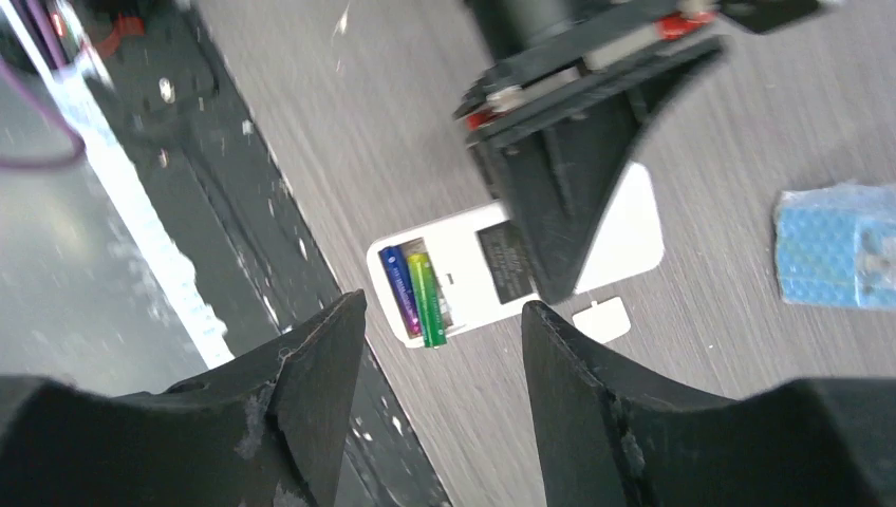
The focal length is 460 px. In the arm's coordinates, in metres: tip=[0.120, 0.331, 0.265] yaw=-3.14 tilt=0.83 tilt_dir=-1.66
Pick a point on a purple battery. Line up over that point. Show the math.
Purple battery: at (393, 259)
Where the gripper would land: (431, 285)
Offset right in the image ≈ -0.017 m
Offset up in the image ≈ 0.012 m
Image right, in the arm's axes = (cos(yaw), sin(yaw)) = (cos(-3.14), sin(-3.14)) = (-1.000, -0.002)
Image up, in the arm's axes = (-sin(yaw), cos(yaw)) = (0.002, -1.000)
Move = offset right × image right + offset up × image up = -0.017 × (-1.000, -0.002) + 0.012 × (0.002, -1.000) = (0.017, -0.012) m
Target = tip + move = (0.120, 0.331) + (0.017, -0.012) = (0.137, 0.319) m
Length of the move = √(0.017² + (-0.012)²) = 0.021 m
Lined up before moving (within 0.02 m)? 0.021 ≥ 0.02, so no
